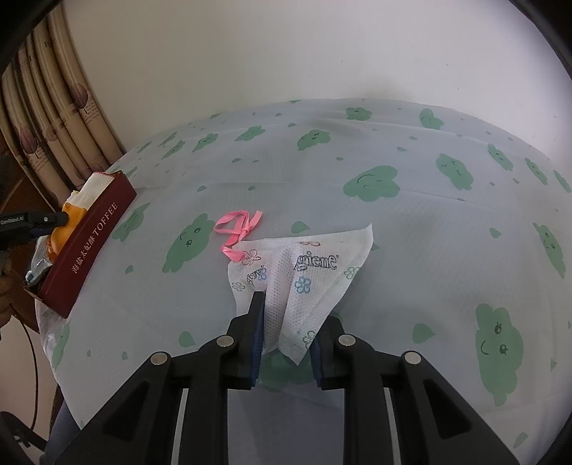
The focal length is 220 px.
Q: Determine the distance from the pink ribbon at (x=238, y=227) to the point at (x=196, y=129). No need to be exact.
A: 42 centimetres
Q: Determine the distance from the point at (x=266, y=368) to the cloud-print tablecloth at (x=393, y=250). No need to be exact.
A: 11 centimetres
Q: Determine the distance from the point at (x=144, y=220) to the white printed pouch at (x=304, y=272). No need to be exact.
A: 24 centimetres
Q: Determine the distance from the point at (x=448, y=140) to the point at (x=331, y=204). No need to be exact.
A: 23 centimetres
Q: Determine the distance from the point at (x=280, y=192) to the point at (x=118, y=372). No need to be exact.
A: 22 centimetres
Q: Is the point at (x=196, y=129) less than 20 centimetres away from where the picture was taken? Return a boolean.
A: false
